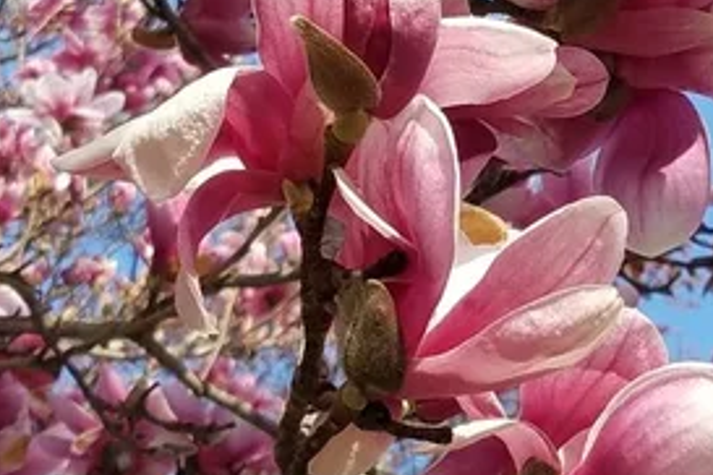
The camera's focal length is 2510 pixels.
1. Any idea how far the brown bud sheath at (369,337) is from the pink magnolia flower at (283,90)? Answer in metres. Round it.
~0.08 metres
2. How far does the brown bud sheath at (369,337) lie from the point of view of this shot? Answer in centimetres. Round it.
~61 centimetres
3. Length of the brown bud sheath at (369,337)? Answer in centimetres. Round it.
~3 centimetres
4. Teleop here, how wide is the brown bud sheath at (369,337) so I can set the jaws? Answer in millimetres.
~15 millimetres
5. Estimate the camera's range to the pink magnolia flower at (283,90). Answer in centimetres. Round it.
~66 centimetres
